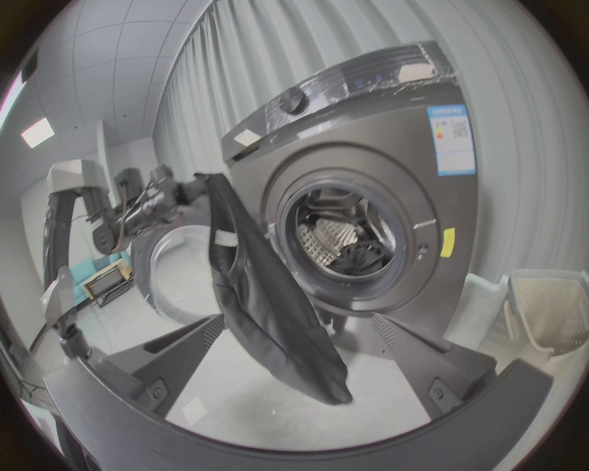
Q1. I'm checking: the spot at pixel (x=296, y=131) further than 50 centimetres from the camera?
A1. No

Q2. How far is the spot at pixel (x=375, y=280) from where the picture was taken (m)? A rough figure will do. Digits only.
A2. 0.40

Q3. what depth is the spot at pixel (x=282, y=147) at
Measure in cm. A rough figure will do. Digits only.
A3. 33

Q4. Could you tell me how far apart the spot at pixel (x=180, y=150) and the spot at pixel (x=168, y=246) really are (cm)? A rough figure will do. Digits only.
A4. 237

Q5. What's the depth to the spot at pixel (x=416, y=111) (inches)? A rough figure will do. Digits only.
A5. 7

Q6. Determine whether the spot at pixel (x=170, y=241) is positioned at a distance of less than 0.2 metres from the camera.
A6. No

